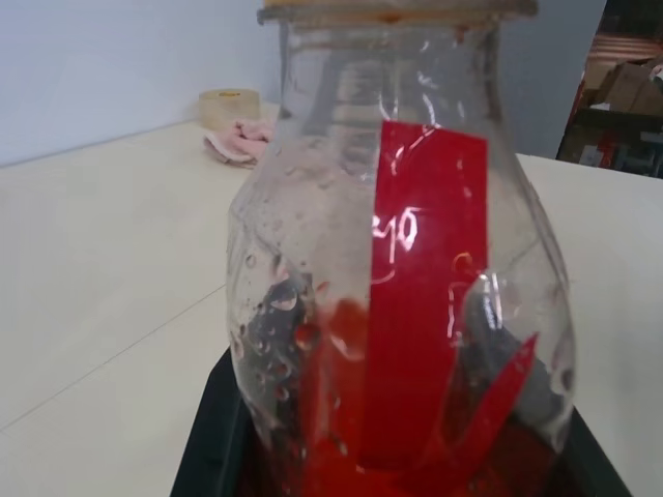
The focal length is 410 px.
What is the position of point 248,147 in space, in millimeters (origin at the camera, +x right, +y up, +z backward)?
(-109, 136, -533)

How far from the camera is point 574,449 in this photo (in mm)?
66

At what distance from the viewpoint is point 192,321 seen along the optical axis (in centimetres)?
29.1

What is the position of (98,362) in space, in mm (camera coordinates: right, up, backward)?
(-146, -70, -254)

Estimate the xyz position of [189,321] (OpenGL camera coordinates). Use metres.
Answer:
(-0.102, -0.050, -0.291)

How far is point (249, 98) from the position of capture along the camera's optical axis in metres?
0.681

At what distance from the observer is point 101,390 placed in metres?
0.237

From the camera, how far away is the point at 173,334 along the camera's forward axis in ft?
0.918

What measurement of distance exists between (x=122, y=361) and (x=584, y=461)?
260 mm

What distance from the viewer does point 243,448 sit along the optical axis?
0.200ft

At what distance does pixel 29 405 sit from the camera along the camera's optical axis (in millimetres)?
227

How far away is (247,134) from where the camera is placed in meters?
0.551

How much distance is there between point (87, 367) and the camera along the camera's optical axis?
0.252 metres
